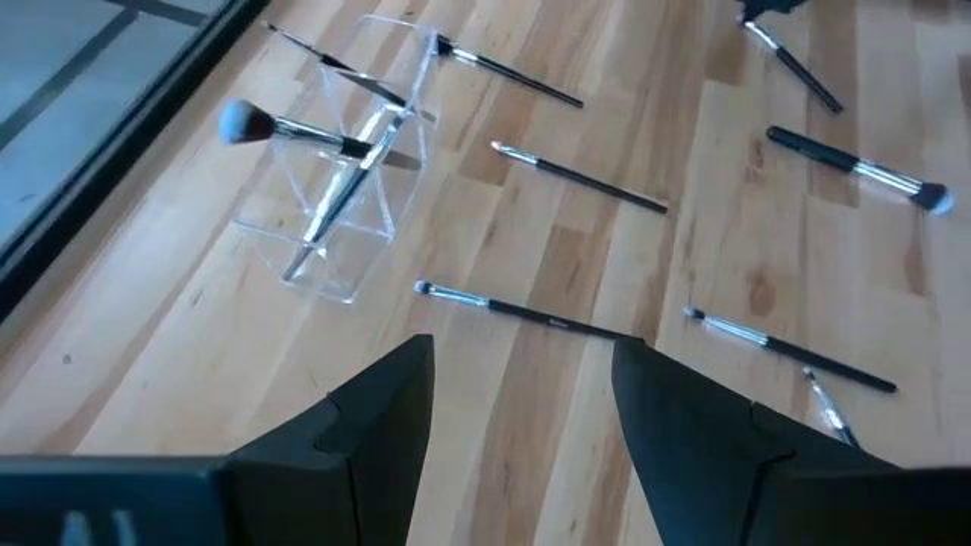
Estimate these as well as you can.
Operator: would 16 cm of forward travel leave the gripper short of the thin brush seen at column 449, row 50
Robot: Yes.
Operator: Find the distance between the dark-handled brush seen at column 929, row 194 and the camera.
Robot: 37.0 cm.
Operator: need to line up on the thin brush seen at column 449, row 50, how much each way
Robot: Left by 4.6 cm and up by 9.6 cm.
